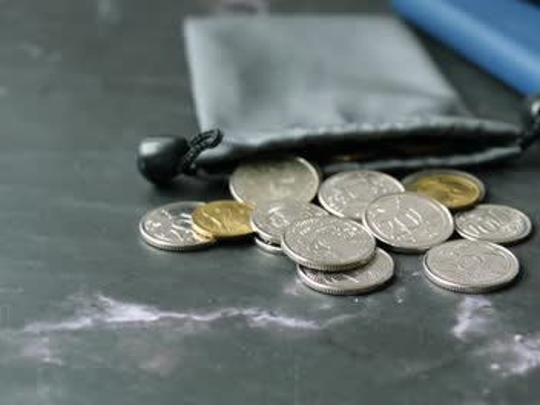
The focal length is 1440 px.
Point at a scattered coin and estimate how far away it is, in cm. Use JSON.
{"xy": [329, 243], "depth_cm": 35.0}
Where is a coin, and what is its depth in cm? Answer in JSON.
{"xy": [352, 276], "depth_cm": 34.4}
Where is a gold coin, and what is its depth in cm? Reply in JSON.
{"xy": [447, 187], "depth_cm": 38.3}
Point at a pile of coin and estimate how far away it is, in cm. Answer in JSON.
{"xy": [355, 226], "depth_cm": 35.9}
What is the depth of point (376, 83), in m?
0.43
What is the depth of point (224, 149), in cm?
38.3
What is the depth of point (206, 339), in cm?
32.4
